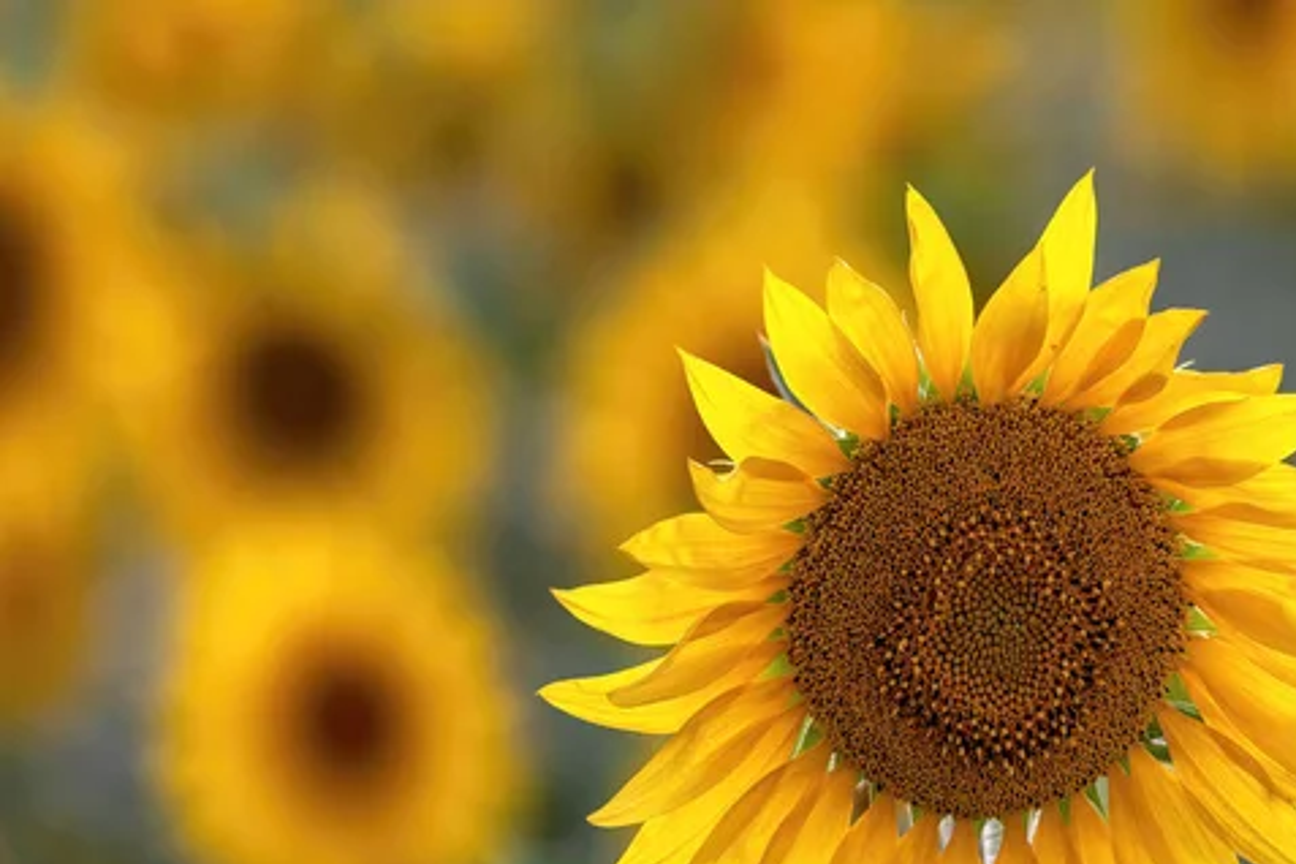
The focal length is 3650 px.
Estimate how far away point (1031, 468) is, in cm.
85.9
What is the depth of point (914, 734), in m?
0.871
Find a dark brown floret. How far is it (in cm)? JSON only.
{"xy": [984, 609], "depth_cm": 87.4}
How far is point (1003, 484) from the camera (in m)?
0.858
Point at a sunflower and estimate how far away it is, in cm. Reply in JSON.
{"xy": [993, 661], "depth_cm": 88.6}
